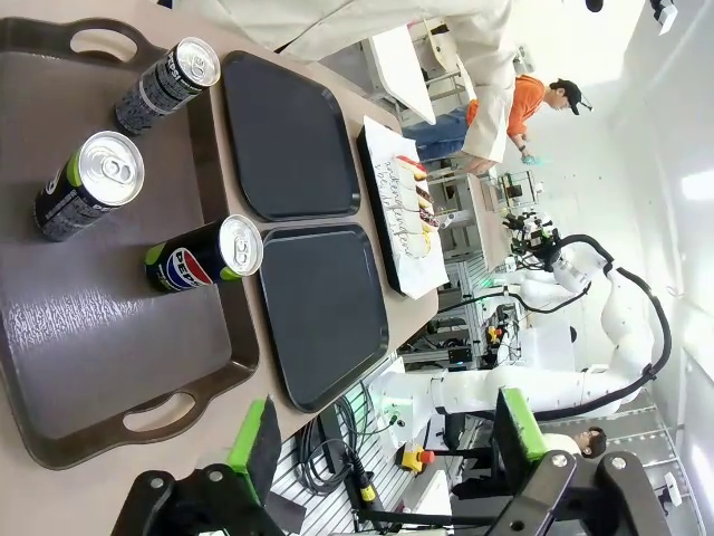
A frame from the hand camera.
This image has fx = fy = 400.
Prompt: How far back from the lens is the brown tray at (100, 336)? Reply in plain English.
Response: In camera coordinates, the brown tray at (100, 336) has a depth of 0.305 metres.

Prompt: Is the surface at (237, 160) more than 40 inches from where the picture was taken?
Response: No.

